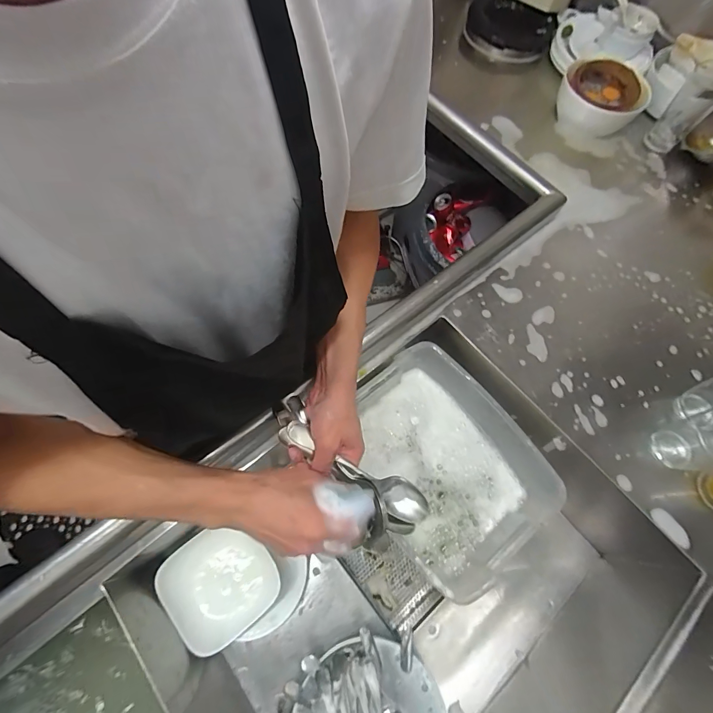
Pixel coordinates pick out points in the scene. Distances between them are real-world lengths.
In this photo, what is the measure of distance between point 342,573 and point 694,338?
747 mm

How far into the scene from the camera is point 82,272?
0.569ft

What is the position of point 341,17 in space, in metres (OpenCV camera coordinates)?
(-0.008, -0.177, 0.190)

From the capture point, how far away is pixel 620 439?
551mm

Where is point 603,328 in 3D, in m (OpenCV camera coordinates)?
(0.436, -0.049, 0.642)

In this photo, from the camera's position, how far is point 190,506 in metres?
0.328

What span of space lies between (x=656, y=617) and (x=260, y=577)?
59.7 cm

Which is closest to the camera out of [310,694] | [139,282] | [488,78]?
[139,282]

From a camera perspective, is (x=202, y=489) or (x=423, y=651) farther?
(x=423, y=651)

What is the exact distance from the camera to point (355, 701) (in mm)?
523

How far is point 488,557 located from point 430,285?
1.385ft

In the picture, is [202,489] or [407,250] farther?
[407,250]

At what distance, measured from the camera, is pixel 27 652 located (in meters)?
0.421

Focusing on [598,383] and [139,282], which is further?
[598,383]

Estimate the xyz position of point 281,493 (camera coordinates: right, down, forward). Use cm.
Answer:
(-7.1, 13.0, 34.4)

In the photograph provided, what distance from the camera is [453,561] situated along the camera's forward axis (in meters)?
0.549

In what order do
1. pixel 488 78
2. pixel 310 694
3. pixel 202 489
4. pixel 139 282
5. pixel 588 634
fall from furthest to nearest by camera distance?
pixel 488 78 → pixel 588 634 → pixel 310 694 → pixel 202 489 → pixel 139 282

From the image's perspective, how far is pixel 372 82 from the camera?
0.740 feet

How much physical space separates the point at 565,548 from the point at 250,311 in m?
0.738

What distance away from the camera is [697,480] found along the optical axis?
0.536 metres

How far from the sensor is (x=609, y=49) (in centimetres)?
89.6

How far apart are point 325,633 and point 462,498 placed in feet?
1.081

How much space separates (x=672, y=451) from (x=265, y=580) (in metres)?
0.639
